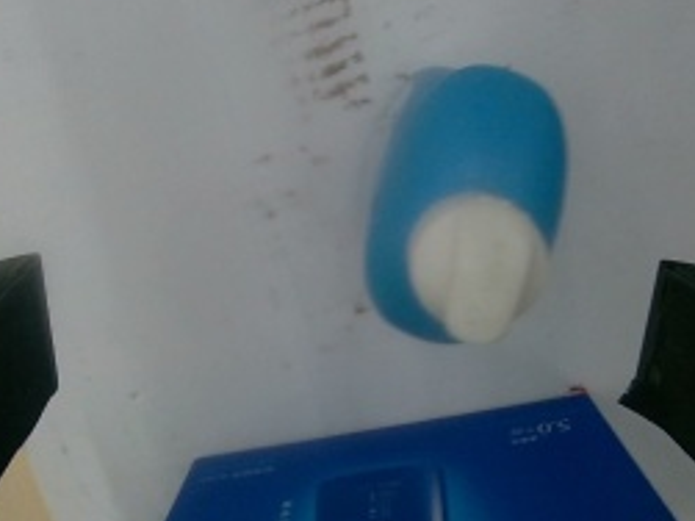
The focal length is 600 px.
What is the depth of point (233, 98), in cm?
33.2
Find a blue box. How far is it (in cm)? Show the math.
Pixel: (505, 486)
Endpoints: (186, 479), (643, 479)
Apparent size = 643 - 186 = 457 px
True size ≈ 24.6 cm
Depth = focal length · true size / apparent size = 600 · 24.6 / 457 = 32.3 cm
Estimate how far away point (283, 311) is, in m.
0.360
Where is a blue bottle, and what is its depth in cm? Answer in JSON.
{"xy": [463, 217], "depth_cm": 14.6}
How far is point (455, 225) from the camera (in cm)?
14.6
